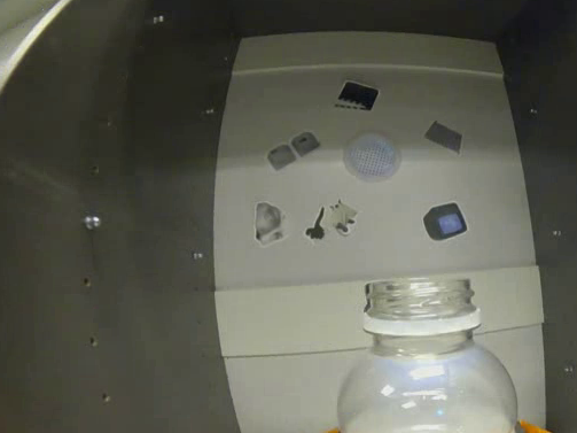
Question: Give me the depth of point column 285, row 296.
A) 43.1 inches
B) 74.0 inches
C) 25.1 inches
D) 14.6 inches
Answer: D)

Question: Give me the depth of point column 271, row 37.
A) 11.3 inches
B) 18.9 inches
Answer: B)

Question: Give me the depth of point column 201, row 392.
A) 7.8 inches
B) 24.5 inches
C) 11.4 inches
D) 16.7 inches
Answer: C)

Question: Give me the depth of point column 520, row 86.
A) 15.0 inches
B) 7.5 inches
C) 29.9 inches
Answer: A)

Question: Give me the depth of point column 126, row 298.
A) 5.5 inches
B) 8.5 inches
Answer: B)

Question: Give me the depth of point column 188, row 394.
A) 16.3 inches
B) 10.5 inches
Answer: B)

